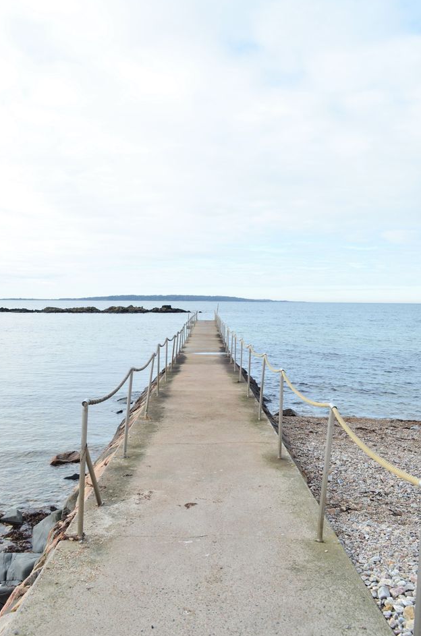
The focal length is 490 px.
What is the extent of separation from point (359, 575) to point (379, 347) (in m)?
41.3

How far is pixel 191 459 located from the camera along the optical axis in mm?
6143

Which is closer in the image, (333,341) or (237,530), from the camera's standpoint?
(237,530)

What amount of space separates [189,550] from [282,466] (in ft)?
7.59

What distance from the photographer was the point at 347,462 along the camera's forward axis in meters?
7.95

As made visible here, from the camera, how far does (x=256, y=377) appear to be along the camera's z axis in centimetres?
2311

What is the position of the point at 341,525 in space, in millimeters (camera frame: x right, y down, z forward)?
(1379, 2189, 5094)

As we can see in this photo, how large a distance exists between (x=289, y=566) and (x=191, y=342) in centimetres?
1975

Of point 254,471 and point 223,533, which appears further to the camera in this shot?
point 254,471

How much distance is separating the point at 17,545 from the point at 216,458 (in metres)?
3.12

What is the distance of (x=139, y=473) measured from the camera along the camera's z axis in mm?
5646

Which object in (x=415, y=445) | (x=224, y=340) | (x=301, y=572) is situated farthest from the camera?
(x=224, y=340)

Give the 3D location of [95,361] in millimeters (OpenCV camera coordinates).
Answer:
(-7448, 2876, 31505)

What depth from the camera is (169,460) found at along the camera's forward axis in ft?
20.1

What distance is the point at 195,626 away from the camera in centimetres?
295

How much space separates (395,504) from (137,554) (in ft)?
12.1

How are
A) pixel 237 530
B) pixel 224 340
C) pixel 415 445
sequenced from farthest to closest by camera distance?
pixel 224 340, pixel 415 445, pixel 237 530

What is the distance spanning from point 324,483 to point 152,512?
1.65m

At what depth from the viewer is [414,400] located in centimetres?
1909

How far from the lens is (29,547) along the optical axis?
6.73m

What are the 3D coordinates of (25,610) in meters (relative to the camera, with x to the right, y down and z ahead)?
(-1.21, 1.91, 3.17)

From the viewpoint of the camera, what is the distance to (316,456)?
8.63 meters

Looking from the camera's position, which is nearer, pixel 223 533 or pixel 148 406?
pixel 223 533
